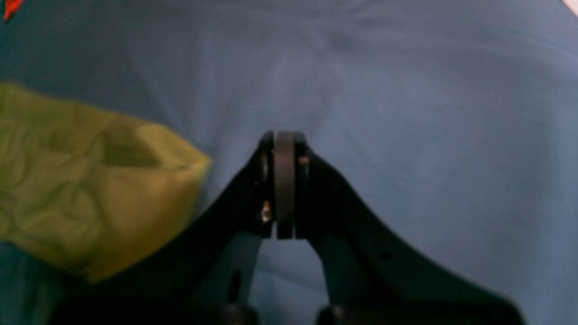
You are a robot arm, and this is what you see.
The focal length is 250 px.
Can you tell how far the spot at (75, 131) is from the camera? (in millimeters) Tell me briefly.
The depth of the spot at (75, 131) is 243 millimetres.
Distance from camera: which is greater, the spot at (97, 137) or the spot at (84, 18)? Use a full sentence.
Seen from the camera, of the spot at (97, 137) and the spot at (84, 18) the further one is the spot at (84, 18).
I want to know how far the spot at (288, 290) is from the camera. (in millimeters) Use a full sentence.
The spot at (288, 290) has a depth from the camera of 189 millimetres.
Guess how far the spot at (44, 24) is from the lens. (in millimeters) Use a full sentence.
From the viewpoint of this photo, the spot at (44, 24) is 295 millimetres away.
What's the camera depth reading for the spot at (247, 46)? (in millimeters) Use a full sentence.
The range from the camera to the spot at (247, 46) is 247 millimetres.
